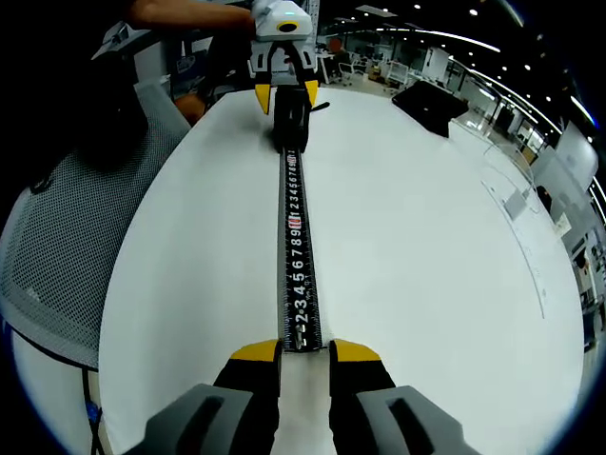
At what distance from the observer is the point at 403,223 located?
194 millimetres

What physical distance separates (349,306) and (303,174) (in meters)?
0.148

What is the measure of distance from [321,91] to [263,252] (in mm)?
531

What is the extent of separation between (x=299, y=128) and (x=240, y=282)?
192 millimetres

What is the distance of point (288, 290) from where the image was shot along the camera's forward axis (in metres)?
0.134

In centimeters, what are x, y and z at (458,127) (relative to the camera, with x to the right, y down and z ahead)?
(57.1, -38.8, 51.5)

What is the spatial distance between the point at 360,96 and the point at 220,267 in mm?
591

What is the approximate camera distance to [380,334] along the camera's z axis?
0.127m

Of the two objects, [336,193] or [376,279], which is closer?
[376,279]

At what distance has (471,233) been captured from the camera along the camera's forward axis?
0.641ft

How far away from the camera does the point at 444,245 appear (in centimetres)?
18.1

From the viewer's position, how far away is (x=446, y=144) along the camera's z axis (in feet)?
1.185

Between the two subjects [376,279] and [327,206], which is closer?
[376,279]

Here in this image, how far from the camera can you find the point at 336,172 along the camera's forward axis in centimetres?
23.5

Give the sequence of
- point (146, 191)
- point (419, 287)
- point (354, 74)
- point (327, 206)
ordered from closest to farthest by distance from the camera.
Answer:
point (419, 287)
point (327, 206)
point (146, 191)
point (354, 74)

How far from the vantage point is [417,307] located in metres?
0.140

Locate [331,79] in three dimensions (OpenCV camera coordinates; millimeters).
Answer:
(562, -3037, 3278)

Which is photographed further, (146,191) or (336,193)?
(146,191)

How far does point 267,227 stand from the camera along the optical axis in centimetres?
18.0

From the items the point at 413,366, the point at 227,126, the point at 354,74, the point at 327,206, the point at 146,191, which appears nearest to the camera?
the point at 413,366

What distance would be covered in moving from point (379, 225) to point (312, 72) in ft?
0.811

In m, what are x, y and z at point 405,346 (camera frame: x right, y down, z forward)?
(0.079, 0.090, 0.121)

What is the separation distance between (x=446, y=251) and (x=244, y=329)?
20.8 cm
